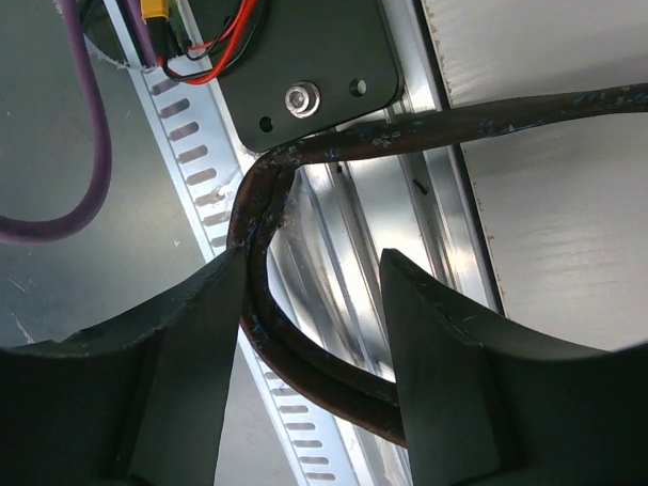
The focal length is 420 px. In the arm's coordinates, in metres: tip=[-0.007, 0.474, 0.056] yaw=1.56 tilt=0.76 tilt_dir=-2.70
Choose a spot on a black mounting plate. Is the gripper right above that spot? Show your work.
Black mounting plate: at (324, 36)
Where the gripper would land: (340, 246)
Offset right in the image: about -0.004 m
Offset up in the image: about 0.085 m
Image right, in the arm's axes = (cos(yaw), sin(yaw)) = (cos(1.56), sin(1.56)) = (0.011, 1.000)
Image up, in the arm's axes = (-sin(yaw), cos(yaw)) = (-1.000, 0.011)
Move = offset right * image right + offset up * image up = -0.004 * (0.011, 1.000) + 0.085 * (-1.000, 0.011) = (-0.085, -0.003) m
Goal = tip + move = (-0.007, 0.474) + (-0.085, -0.003) = (-0.092, 0.471) m
Length of the move = sqrt((-0.085)^2 + (-0.003)^2) = 0.085 m
Lined up (within 0.02 m)? 0.085 >= 0.02, so no
